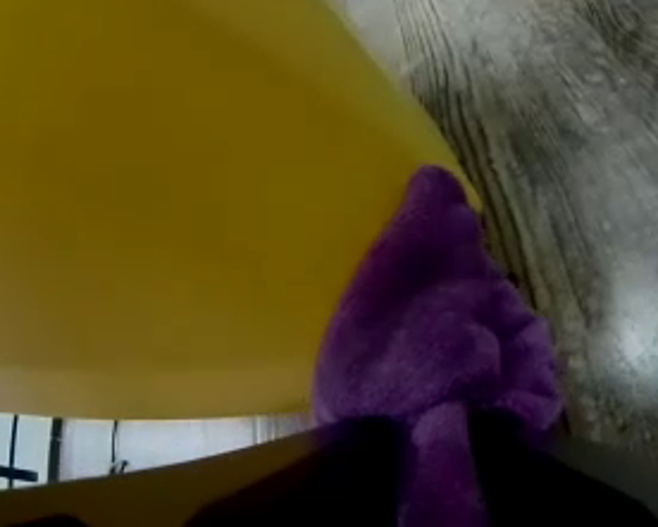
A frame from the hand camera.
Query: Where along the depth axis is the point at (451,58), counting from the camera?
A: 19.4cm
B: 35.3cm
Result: A: 19.4cm
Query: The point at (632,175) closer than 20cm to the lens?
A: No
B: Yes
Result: B: Yes
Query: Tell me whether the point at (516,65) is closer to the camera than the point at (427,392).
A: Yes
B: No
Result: B: No
